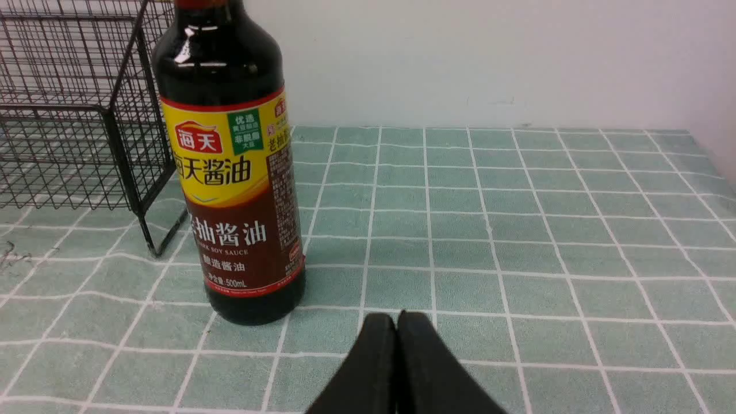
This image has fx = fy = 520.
What depth would a depth sensor at the camera report for the spot at pixel (615, 345)? Measure in cm.
32.0 cm.
Camera-to-seasoning bottle at (230, 189) range? Measure in cm.
25.8 cm.
closest to cam between the spot at pixel (423, 186) and the spot at pixel (380, 340)?
The spot at pixel (380, 340).
What's the spatial distance between the spot at pixel (380, 340) and the seasoning bottle at (230, 189)? Measure in cm.
17.5 cm.
Determine the distance from the spot at pixel (356, 157) to the spot at pixel (201, 340). Measure in cm.
25.1 cm.
Could you tell me how far apart the spot at pixel (118, 214) and the spot at pixel (423, 186) really are? Measure in cm.
25.7 cm.
Say which is more distant from the camera: the spot at pixel (356, 157) or the spot at pixel (201, 340).
The spot at pixel (356, 157).
In three-dimensional space, how far apart are the spot at pixel (4, 357) and the spot at pixel (615, 345)? Measure in cm.
36.3 cm.
